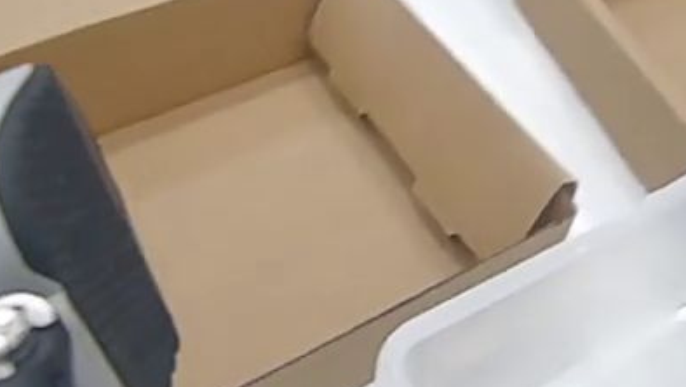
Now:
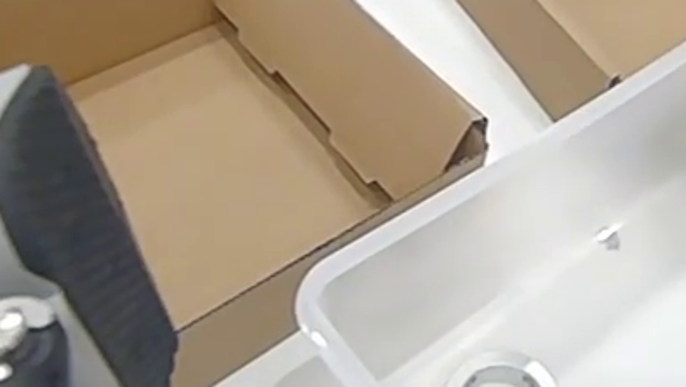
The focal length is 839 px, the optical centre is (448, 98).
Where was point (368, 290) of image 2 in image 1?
[449, 355]
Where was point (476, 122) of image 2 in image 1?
[565, 185]
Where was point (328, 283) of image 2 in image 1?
[411, 346]
